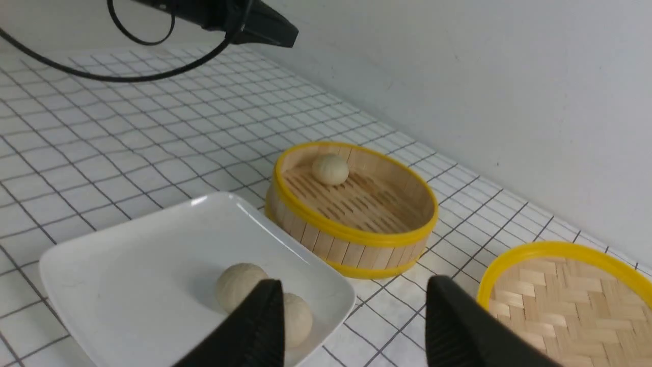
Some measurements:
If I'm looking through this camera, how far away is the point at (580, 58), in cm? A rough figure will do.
71 cm.
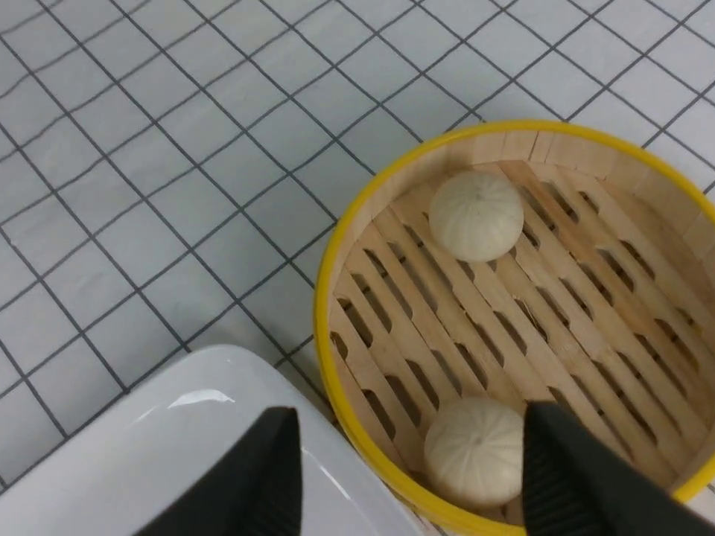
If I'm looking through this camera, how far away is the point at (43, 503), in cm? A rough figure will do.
37 cm.
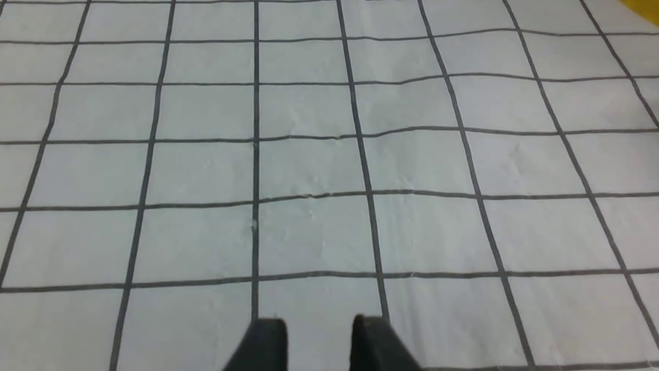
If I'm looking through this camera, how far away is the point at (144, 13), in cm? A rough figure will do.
37 cm.
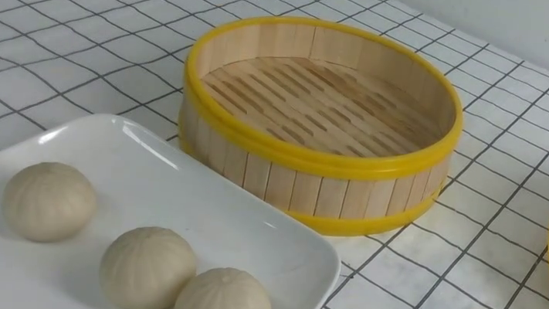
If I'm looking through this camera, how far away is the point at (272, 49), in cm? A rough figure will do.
64 cm.
